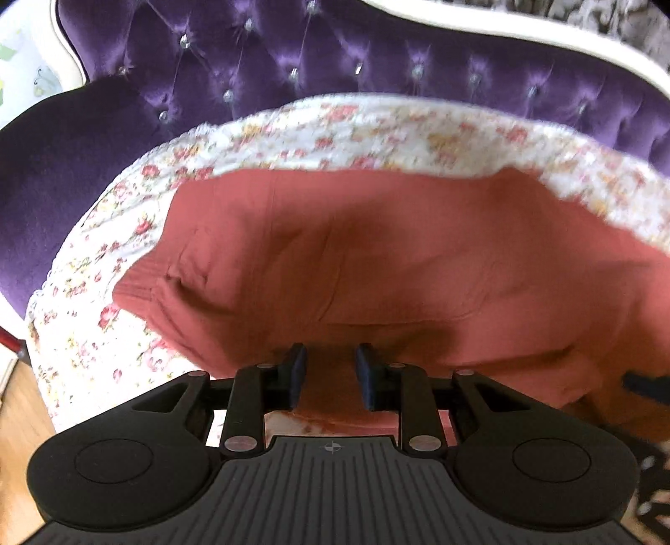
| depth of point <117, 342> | 192 millimeters |
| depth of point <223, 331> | 159 millimeters |
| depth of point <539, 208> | 216 millimeters |
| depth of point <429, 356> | 143 millimeters |
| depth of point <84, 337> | 197 millimeters |
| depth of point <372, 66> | 397 millimeters |
